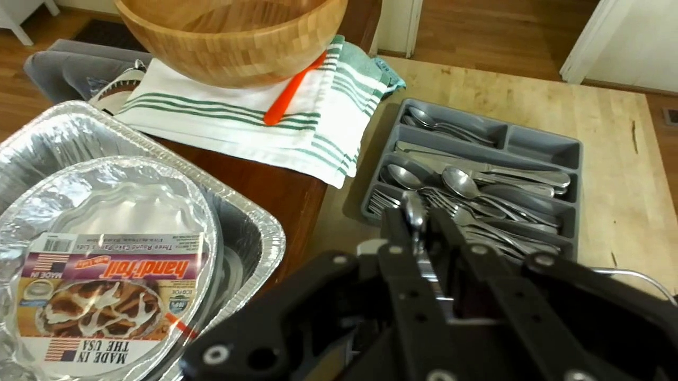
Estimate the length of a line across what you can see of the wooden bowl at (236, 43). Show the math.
Physical span: about 20.7 cm
Edge pixels: (141, 43), (329, 43)
Apparent span = 329 - 141 = 188 px
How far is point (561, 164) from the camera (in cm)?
65.3
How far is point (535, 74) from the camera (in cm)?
207.2
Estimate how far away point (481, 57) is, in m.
2.14
